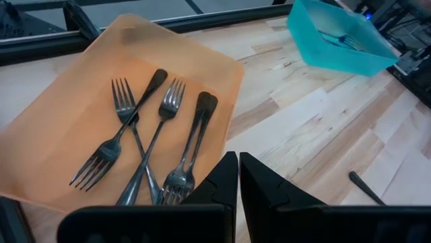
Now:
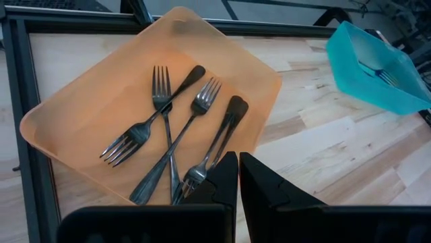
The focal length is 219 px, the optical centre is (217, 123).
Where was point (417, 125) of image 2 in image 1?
[387, 82]
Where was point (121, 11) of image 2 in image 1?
[68, 29]
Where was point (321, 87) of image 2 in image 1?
[288, 65]
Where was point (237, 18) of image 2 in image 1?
[200, 11]
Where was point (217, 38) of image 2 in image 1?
[171, 38]
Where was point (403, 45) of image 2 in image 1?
[366, 7]
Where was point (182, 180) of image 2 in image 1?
[161, 188]
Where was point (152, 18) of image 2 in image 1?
[100, 31]
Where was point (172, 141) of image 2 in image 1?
[145, 151]
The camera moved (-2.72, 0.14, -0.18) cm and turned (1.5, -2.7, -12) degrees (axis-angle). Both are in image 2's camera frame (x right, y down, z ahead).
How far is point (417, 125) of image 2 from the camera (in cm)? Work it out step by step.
In image 1: (387, 82)
Lens distortion: small
Corrected for the turn = (387, 82) rotated by (-1.5, 2.7, 12) degrees = (408, 125)
Parallax in x = 408 - 417 = -9 px, too small to triangulate
Depth ~ 58.3 cm
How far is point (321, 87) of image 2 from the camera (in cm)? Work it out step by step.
In image 1: (288, 65)
Lens distortion: small
Corrected for the turn = (288, 65) rotated by (-1.5, 2.7, 12) degrees = (309, 87)
Parallax in x = 309 - 321 = -12 px
Pixels from centre = 309 - 217 = 92 px
Depth = (focal length * move right - pixels from centre * move ahead) / parallax = (219 * (-2.72) - 92 * (-0.18)) / (-12) = (-595.68 - (-16.56)) / (-12) = -579.12 / (-12) = 48.3 cm
